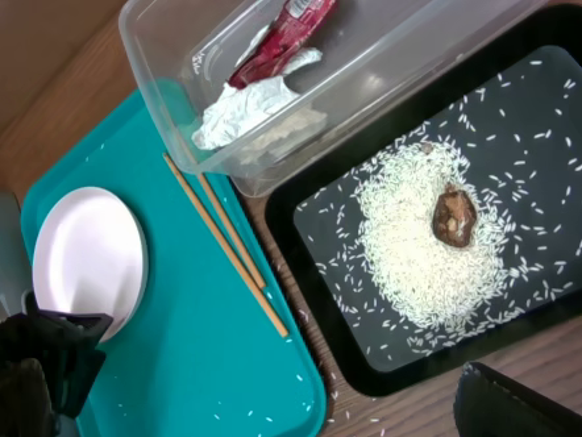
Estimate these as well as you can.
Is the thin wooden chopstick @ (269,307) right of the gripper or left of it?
Confirmed: right.
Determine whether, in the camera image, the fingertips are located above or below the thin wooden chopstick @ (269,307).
The fingertips appear below the thin wooden chopstick @ (269,307) in the camera image.
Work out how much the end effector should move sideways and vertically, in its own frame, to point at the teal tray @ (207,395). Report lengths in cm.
In the gripper's own frame, pointing the fingers straight at the teal tray @ (207,395) calls for a shift of 4.3cm to the left and 26.0cm down.
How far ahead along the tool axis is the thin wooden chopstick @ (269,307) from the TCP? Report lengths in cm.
Still 26.1cm.
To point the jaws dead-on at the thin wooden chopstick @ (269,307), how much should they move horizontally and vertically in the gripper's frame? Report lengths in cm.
It's 1.7cm to the right and 16.3cm down in the gripper's frame.
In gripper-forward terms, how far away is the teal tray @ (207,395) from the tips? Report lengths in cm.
Roughly 24.7cm.
